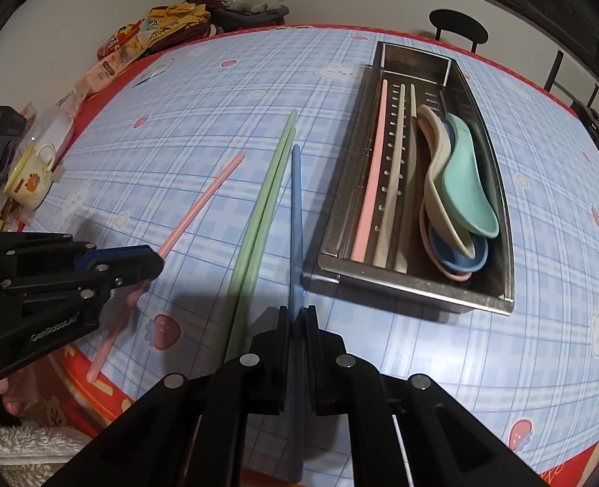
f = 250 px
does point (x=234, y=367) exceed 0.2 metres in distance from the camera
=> No
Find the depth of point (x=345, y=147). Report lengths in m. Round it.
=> Point (x=345, y=147) sits about 0.18 metres away.
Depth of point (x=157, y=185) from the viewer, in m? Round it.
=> Roughly 0.19 metres from the viewpoint.
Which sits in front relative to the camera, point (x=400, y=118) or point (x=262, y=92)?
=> Looks like point (x=400, y=118).
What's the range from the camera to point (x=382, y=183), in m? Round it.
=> Approximately 0.16 metres.
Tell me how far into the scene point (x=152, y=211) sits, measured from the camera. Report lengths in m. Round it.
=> Looks like 0.18 metres.
